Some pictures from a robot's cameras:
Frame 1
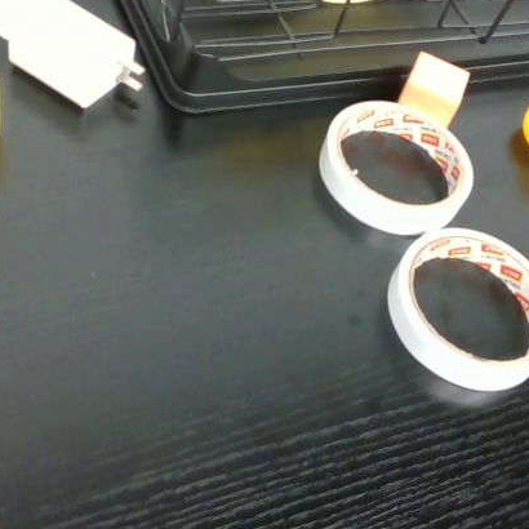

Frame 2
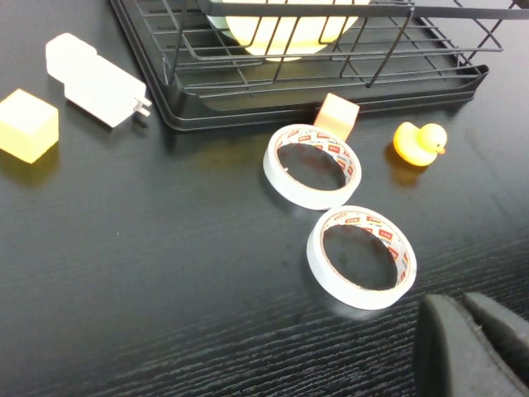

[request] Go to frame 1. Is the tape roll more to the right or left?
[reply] right
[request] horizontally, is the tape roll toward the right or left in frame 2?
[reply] right
